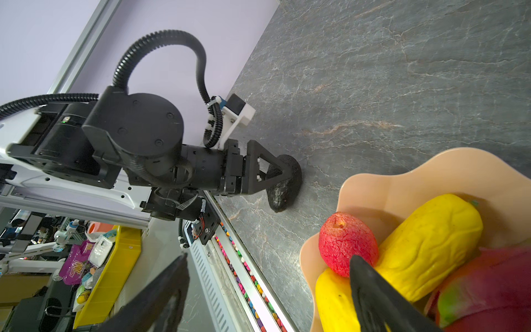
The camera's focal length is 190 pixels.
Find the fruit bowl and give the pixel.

(402, 184)

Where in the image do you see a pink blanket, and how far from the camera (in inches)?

The camera can't see the pink blanket from here.

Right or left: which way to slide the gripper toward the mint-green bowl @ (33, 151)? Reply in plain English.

I can't tell, because I don't see any mint-green bowl.

